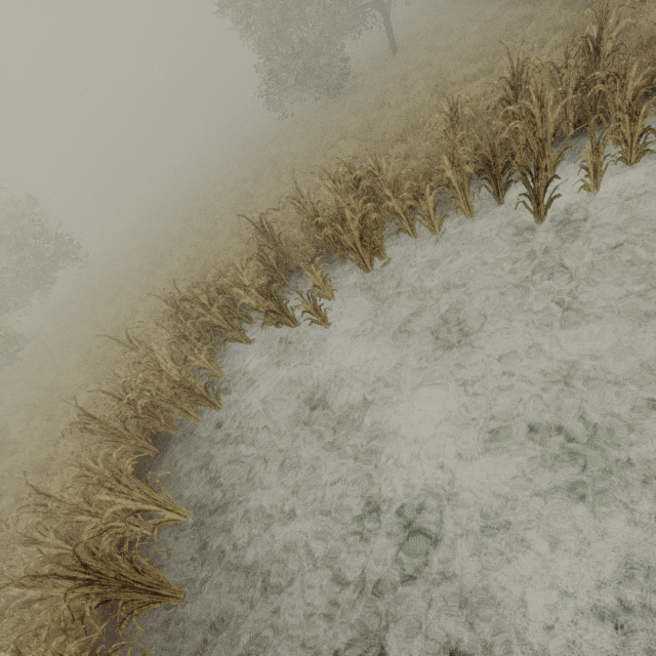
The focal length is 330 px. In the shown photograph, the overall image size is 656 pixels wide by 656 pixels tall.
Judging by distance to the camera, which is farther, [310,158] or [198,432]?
[310,158]

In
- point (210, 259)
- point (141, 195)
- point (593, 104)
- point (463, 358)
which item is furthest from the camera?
point (141, 195)

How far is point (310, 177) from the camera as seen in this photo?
1267 centimetres

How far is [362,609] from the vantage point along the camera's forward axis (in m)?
3.43

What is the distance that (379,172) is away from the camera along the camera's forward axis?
6824mm

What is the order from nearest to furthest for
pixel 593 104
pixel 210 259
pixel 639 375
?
1. pixel 639 375
2. pixel 593 104
3. pixel 210 259

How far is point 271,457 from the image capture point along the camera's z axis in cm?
536

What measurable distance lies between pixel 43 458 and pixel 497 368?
35.9ft

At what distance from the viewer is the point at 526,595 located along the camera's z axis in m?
2.94

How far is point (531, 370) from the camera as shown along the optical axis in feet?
13.8

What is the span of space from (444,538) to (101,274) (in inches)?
1185

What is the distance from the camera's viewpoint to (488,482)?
3643 mm

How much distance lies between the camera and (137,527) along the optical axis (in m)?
5.27

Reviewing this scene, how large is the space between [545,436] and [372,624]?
8.82 feet

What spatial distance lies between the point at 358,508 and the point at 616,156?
711cm

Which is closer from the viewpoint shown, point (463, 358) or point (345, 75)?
point (463, 358)

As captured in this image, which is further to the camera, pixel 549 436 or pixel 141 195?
pixel 141 195

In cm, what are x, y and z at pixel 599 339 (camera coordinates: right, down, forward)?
(333, 14, 402)

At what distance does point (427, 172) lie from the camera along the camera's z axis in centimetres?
795

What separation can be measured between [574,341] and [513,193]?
12.0 feet

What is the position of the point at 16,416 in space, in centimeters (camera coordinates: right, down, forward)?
(-1114, 317, 1174)

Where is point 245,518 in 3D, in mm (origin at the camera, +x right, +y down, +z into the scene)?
(-1215, 2799, 4828)

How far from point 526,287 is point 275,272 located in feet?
18.2
